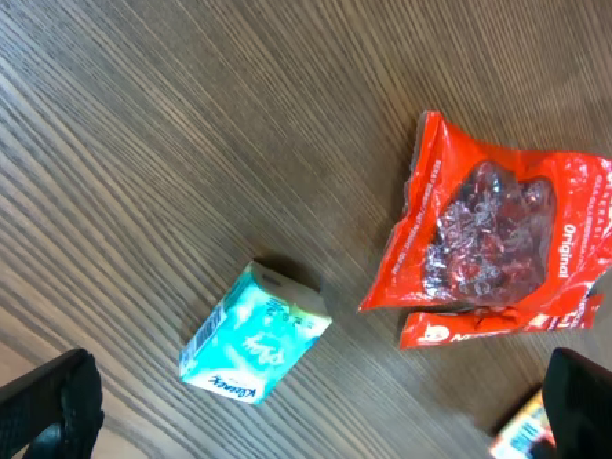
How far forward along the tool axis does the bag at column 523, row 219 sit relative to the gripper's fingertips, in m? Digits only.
0.132
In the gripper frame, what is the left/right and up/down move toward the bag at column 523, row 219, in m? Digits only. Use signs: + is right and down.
(0.103, 0.031)
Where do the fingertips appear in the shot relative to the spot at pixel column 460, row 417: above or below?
above
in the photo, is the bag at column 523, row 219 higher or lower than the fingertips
higher
